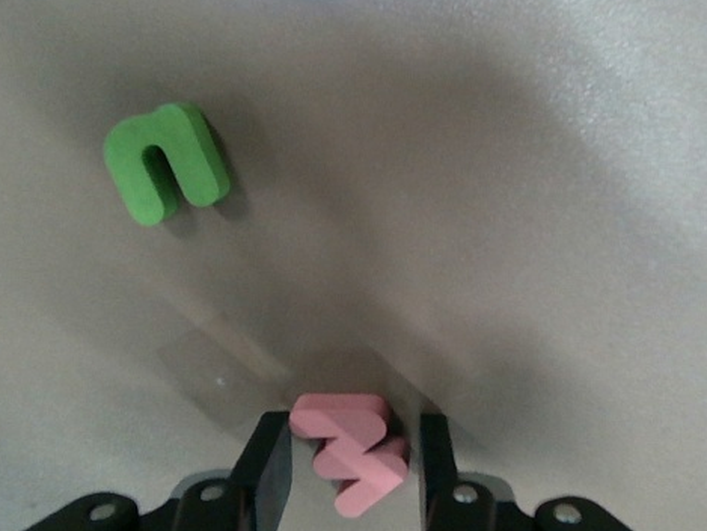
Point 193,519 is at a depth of 11.4 cm.
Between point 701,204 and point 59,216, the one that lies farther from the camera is point 59,216.
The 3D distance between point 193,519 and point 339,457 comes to 4.9 cm.
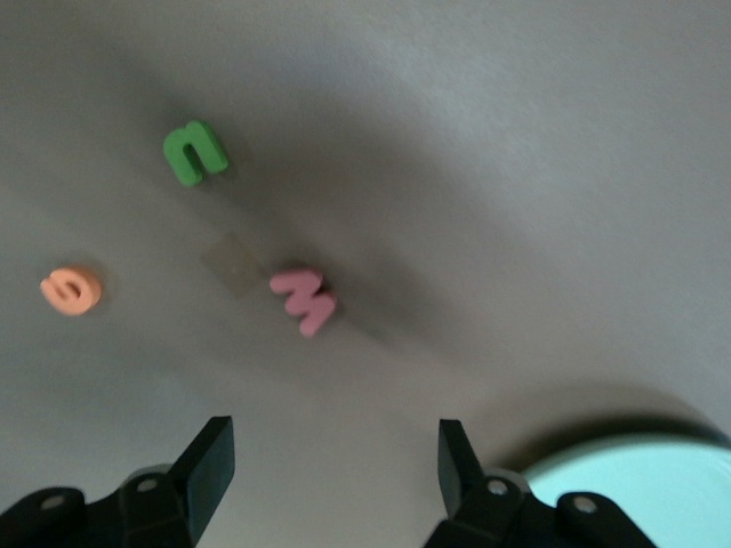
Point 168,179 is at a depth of 21.3 cm.
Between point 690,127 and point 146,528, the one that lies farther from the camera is point 690,127.
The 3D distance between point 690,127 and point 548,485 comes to 20.2 cm.
